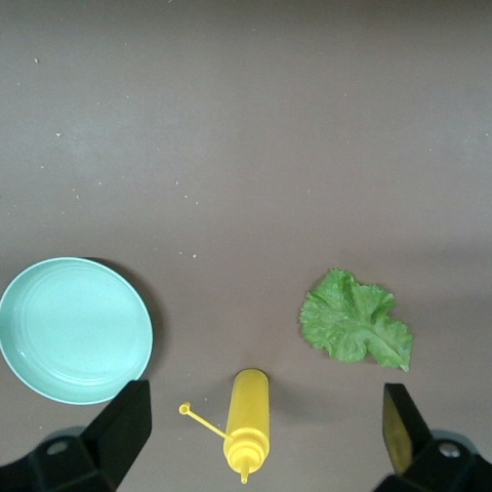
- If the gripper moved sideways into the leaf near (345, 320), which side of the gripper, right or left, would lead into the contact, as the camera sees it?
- right
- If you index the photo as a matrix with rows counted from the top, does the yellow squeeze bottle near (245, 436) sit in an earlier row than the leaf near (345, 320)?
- no
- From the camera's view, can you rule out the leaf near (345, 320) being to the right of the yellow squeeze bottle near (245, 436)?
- no
